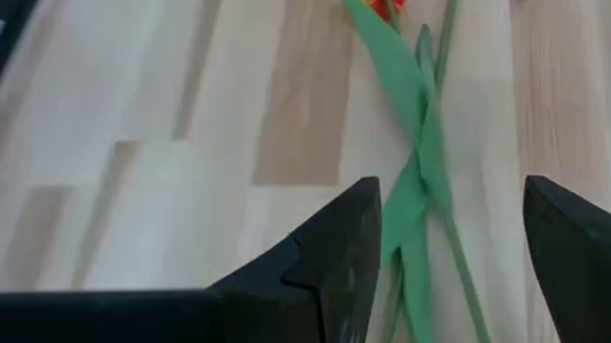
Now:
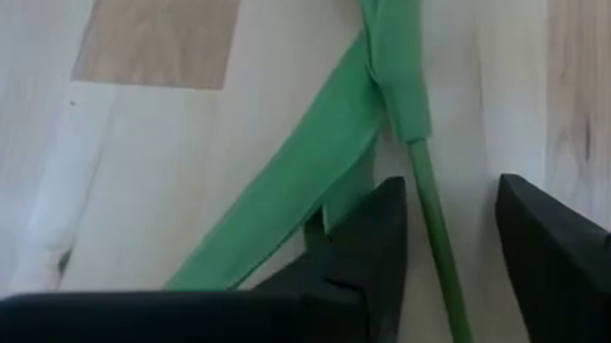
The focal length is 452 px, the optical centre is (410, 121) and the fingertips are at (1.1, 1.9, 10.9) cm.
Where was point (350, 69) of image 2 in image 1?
[408, 175]
